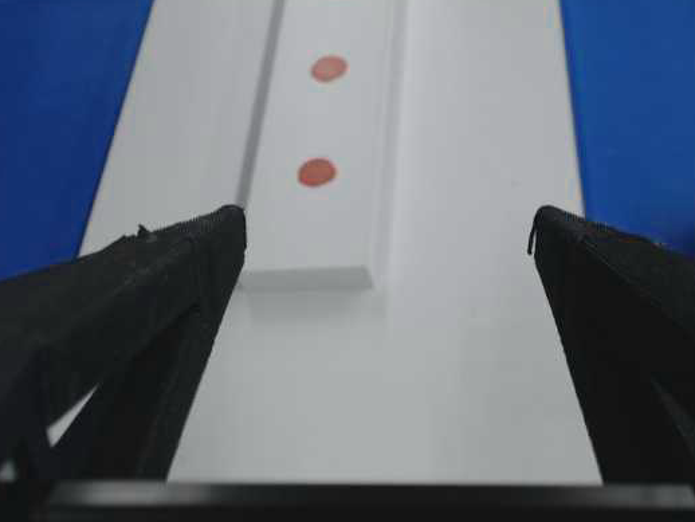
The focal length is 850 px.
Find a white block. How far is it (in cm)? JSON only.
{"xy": [317, 236], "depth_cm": 35.7}
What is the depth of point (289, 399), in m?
0.337
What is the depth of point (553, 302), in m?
0.153
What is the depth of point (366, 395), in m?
0.333
